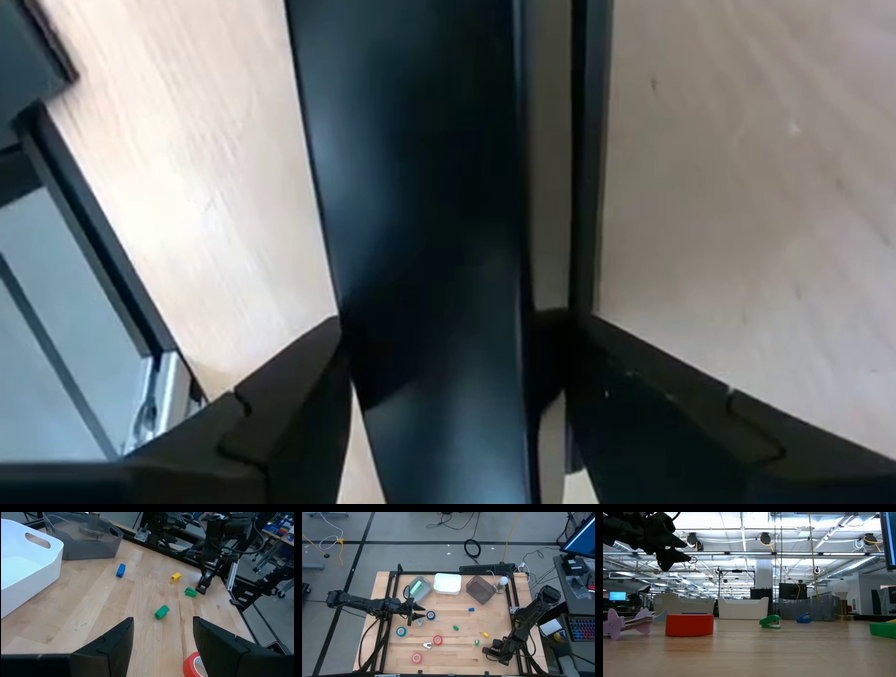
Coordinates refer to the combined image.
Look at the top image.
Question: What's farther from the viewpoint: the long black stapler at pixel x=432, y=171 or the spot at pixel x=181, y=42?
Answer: Between the long black stapler at pixel x=432, y=171 and the spot at pixel x=181, y=42, the greater distance from the camera belongs to the spot at pixel x=181, y=42.

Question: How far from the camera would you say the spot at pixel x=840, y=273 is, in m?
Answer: The camera is separated from the spot at pixel x=840, y=273 by 0.092 meters.

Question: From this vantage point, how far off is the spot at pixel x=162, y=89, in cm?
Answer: The depth of the spot at pixel x=162, y=89 is 11.0 centimeters.

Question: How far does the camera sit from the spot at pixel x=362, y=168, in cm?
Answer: The camera is separated from the spot at pixel x=362, y=168 by 7.9 centimeters.

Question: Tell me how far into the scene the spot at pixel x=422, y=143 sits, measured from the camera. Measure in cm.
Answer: The range from the camera to the spot at pixel x=422, y=143 is 7.5 centimeters.

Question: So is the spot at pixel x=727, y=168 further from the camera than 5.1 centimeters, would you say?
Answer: Yes.

